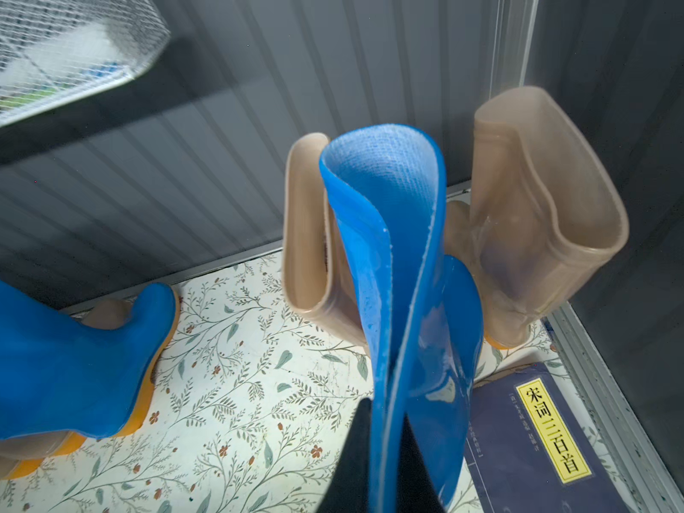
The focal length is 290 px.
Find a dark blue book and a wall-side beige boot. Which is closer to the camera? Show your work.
Dark blue book: at (535, 465), depth ~ 31.3 cm
Wall-side beige boot: at (549, 218), depth ~ 17.9 cm
Depths: 17.9 < 31.3
Closer: wall-side beige boot
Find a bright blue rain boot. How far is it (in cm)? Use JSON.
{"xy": [70, 375], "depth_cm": 36.1}
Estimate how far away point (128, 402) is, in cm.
42.7
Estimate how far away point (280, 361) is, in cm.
45.4
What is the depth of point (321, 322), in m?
0.208
